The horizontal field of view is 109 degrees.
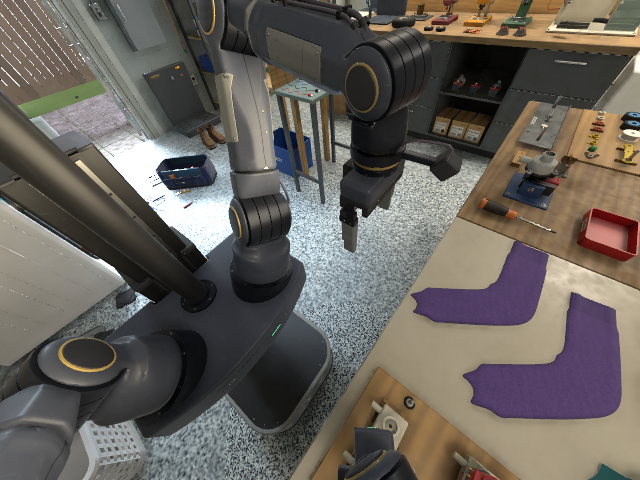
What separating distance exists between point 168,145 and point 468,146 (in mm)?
3517

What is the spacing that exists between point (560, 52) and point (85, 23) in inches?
159.33

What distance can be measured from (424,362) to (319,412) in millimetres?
914

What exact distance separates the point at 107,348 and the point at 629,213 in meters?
1.300

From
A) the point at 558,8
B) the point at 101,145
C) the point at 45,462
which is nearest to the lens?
the point at 45,462

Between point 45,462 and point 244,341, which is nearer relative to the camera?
point 45,462

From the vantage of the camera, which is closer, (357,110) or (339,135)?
(357,110)

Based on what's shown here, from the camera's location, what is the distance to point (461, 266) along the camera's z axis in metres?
0.614

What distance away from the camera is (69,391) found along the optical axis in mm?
293

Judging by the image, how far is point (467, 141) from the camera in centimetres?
225.6

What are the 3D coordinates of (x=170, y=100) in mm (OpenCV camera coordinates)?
(-1923, -1794, 2957)

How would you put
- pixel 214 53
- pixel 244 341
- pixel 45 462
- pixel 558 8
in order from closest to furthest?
1. pixel 45 462
2. pixel 214 53
3. pixel 244 341
4. pixel 558 8

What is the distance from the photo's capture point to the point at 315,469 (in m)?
0.401

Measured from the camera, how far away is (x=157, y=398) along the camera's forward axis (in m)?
0.404

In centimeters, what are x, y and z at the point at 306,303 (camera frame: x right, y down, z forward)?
(-8.8, 41.3, 149.4)

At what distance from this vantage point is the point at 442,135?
92.91 inches

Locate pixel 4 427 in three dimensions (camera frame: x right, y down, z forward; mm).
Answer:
(-327, 194, 238)

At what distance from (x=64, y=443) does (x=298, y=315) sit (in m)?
0.968

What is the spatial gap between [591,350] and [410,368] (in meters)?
0.368

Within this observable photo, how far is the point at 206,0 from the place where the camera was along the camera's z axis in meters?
0.329

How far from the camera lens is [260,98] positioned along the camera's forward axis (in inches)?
16.01

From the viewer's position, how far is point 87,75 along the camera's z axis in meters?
4.931

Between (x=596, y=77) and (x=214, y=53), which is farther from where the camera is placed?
(x=596, y=77)
